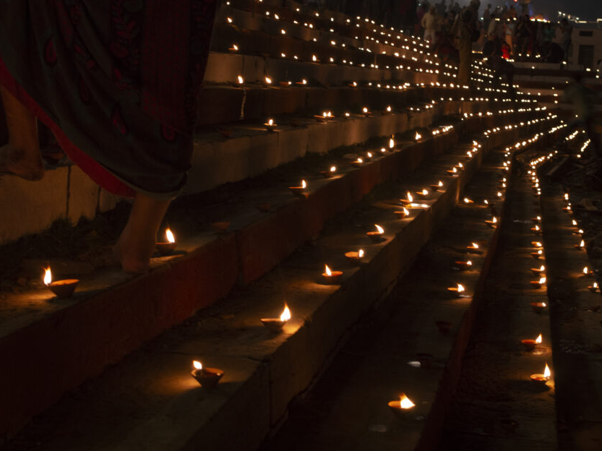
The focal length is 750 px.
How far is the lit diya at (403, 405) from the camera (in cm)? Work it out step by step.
Endpoints: (395, 399), (412, 414)
Actual span ≈ 7.8 cm
Span in pixels = sqrt((412 - 395)^2 + (414 - 399)^2) = 23 px
Depth = focal length * actual span / span in pixels = 750 * 7.8 / 23 = 254.3 cm
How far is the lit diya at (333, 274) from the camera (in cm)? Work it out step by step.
Endpoints: (323, 270), (341, 279)
Actual span ≈ 8.8 cm
Span in pixels = sqrt((341 - 323)^2 + (279 - 270)^2) = 20 px
Depth = focal length * actual span / span in pixels = 750 * 8.8 / 20 = 330.0 cm
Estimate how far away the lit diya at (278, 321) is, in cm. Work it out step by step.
Endpoints: (264, 326), (290, 309)
Actual span ≈ 10.7 cm
Span in pixels = sqrt((290 - 264)^2 + (326 - 309)^2) = 31 px
Depth = focal length * actual span / span in pixels = 750 * 10.7 / 31 = 258.9 cm
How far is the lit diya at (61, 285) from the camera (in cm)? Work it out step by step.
Endpoints: (42, 276), (74, 292)
Actual span ≈ 10.0 cm
Span in pixels = sqrt((74 - 42)^2 + (292 - 276)^2) = 36 px
Depth = focal length * actual span / span in pixels = 750 * 10.0 / 36 = 208.3 cm
